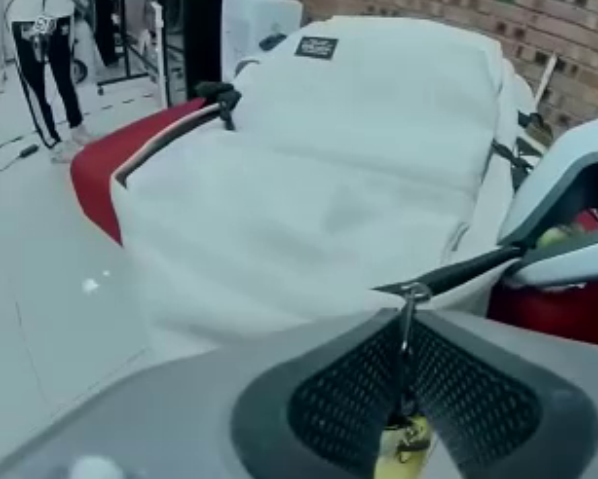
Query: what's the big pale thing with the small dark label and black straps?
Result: A white fabric bag, likely a backpack
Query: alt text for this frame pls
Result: Wrist camera view of a large white bag with black straps, with gripper fingers in the foreground.
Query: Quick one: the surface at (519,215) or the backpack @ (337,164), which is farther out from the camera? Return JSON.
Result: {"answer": "backpack @ (337,164)"}
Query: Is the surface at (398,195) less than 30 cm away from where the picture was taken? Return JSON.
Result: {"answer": true}
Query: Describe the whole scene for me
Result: A large white bag with black straps and a dark label fills the middle of the view, with red surfaces showing on either side of it. Dark textured gripper fingers are in the foreground, with something yellow between them. Behind are a brick wall and, at the upper left, a person's legs in dark trousers on a pale floor.
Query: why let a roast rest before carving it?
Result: Resting helps the meat hold on to its juices, so less runs out when you slice it.
